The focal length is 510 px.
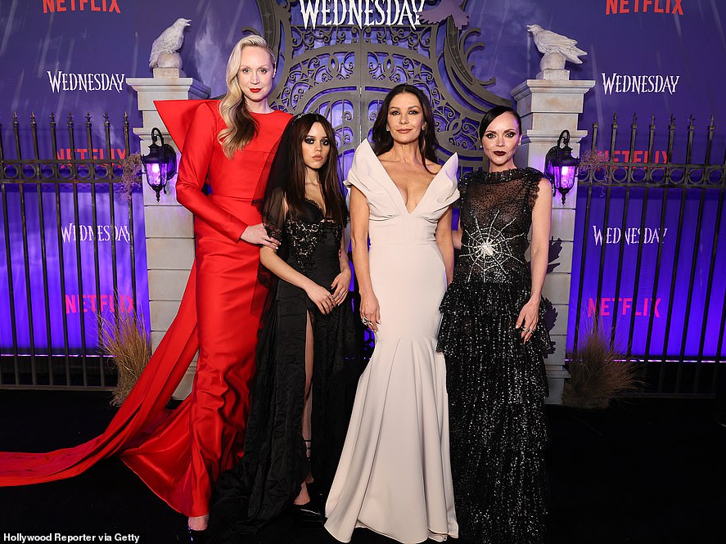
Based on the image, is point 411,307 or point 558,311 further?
point 558,311

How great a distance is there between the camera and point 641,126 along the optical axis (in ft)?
14.5

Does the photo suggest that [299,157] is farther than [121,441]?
No

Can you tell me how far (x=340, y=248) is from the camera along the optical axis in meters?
2.47

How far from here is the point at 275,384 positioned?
7.74ft

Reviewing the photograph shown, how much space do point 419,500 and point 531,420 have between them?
1.95ft

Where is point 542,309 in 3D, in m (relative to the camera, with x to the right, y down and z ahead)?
(0.79, 0.17, 2.23)

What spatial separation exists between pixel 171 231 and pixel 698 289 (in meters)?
4.64

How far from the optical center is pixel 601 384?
154 inches

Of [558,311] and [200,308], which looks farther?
[558,311]

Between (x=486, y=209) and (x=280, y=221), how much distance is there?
3.05 ft

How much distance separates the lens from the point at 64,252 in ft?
15.4

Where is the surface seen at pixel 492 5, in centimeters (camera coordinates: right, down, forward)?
(107, -222, 420)

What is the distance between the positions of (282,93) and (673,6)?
11.1 ft

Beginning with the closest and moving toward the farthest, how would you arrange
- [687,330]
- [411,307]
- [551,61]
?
1. [411,307]
2. [551,61]
3. [687,330]

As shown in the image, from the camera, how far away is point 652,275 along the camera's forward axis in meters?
4.65

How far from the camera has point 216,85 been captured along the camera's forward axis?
4333mm

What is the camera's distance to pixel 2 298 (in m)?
4.73

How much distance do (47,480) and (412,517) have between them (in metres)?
1.98

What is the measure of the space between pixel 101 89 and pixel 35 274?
1.82 meters

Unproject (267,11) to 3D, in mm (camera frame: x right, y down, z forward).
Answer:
(-738, -2008, 3905)

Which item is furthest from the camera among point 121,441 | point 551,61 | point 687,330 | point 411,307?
point 687,330

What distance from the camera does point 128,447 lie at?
293 cm
